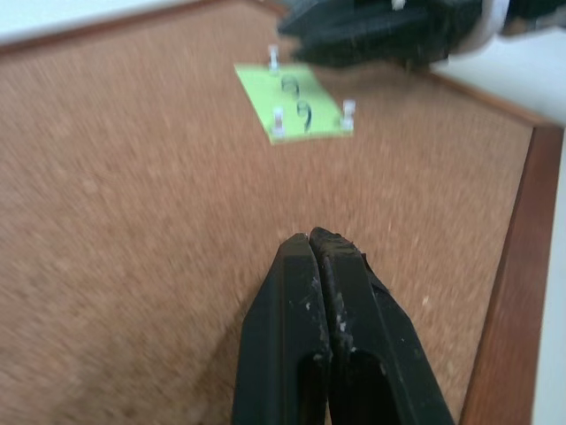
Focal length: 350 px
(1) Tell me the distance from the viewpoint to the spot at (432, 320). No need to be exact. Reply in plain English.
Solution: The camera sees the spot at (432, 320) at a depth of 12 centimeters.
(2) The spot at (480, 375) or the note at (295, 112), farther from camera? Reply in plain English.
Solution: Between the spot at (480, 375) and the note at (295, 112), the object deeper in the scene is the note at (295, 112).
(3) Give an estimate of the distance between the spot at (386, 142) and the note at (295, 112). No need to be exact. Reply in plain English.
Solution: The spot at (386, 142) and the note at (295, 112) sit about 5 centimeters from each other.
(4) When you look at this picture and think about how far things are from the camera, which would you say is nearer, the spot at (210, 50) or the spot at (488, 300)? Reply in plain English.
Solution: Looking at the spot at (210, 50) and the spot at (488, 300), the camera sits closer to the spot at (488, 300).
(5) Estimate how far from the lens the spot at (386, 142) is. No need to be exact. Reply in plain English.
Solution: The camera depth at the spot at (386, 142) is 19 centimeters.
